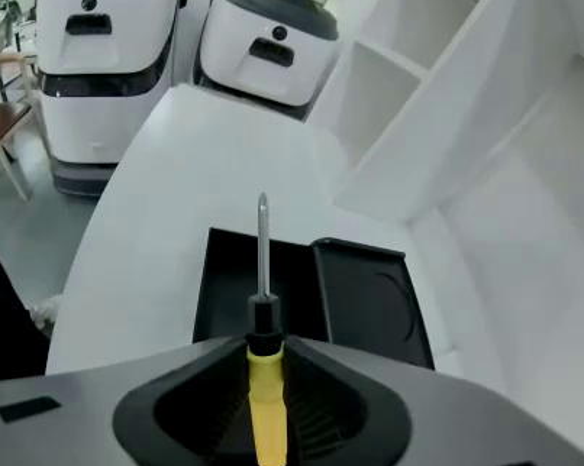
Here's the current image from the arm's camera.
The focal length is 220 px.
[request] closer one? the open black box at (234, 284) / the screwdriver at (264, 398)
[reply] The screwdriver
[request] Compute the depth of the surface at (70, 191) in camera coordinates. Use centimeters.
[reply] 74.1 cm
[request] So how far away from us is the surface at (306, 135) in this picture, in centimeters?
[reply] 50.9 cm
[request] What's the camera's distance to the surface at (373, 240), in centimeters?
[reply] 38.4 cm
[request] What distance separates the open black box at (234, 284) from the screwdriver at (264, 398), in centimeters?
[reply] 14.2 cm
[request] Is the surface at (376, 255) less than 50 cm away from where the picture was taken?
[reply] Yes
